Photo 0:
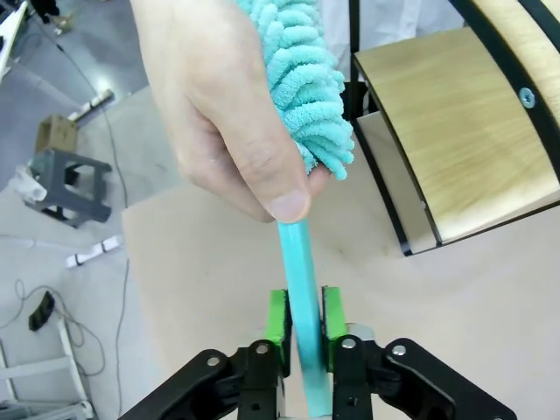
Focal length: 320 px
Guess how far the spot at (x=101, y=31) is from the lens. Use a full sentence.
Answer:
Seen from the camera, the spot at (x=101, y=31) lies at a depth of 1740 mm.
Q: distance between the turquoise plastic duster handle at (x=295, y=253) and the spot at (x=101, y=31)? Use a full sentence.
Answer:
The straight-line distance between the turquoise plastic duster handle at (x=295, y=253) and the spot at (x=101, y=31) is 2478 mm.
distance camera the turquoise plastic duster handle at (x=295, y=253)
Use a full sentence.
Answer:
Looking through the camera, the turquoise plastic duster handle at (x=295, y=253) is about 120 mm away.
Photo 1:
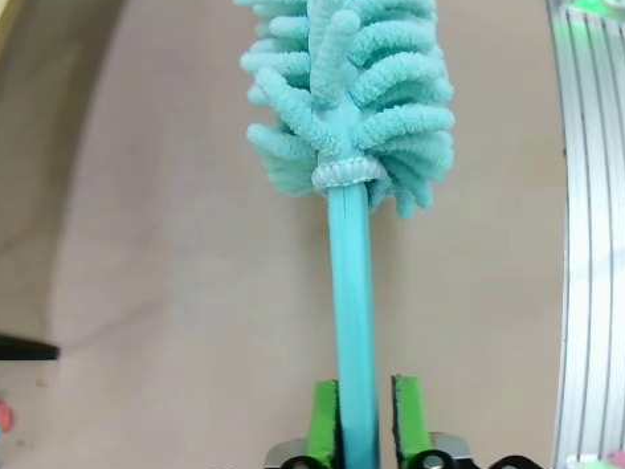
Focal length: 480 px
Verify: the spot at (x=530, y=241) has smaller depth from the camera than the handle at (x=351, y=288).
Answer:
no
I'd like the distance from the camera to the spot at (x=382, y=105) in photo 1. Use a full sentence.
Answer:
The spot at (x=382, y=105) in photo 1 sits 118 mm from the camera.
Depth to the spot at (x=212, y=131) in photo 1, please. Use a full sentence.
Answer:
The depth of the spot at (x=212, y=131) in photo 1 is 377 mm.
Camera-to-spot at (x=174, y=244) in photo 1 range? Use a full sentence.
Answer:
The camera is separated from the spot at (x=174, y=244) in photo 1 by 358 mm.
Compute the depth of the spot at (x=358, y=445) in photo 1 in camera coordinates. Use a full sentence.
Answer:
The photo places the spot at (x=358, y=445) in photo 1 at a depth of 117 mm.
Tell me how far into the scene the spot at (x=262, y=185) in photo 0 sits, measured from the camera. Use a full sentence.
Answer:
The photo places the spot at (x=262, y=185) in photo 0 at a depth of 108 mm.
